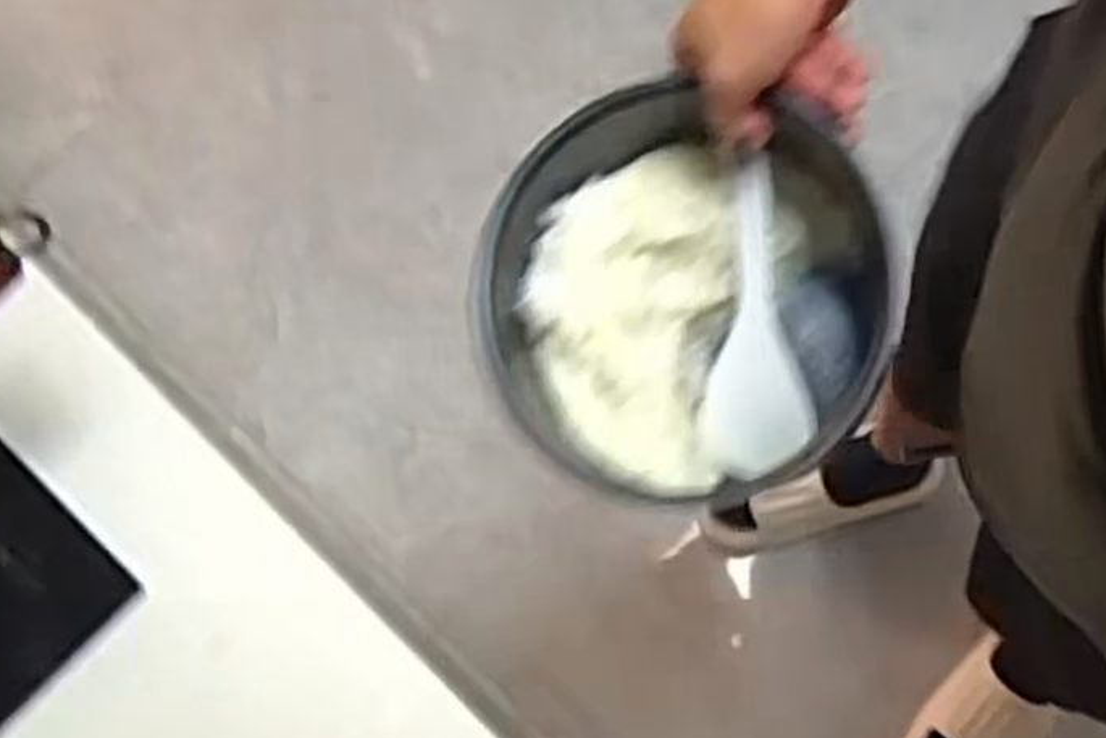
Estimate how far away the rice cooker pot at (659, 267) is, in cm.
69.4
